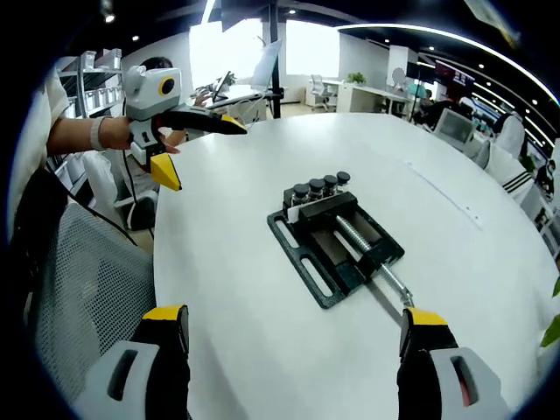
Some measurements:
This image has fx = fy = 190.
Question: Depth check: is the surface at (205, 282) in front of the surface at (159, 318) from the camera's point of view? True or false?
Answer: False.

Question: how much deeper in the frame is the vials located at (319, 186) than the surface at (205, 369)
I need it in cm. Digits only.
Answer: 9.7

Question: Quick one: depth of the vise located at (337, 236) in cm? Digits only.
Answer: 21.0

Question: From the camera, how far is the surface at (289, 62) in cm? Digits only.
Answer: 312.0

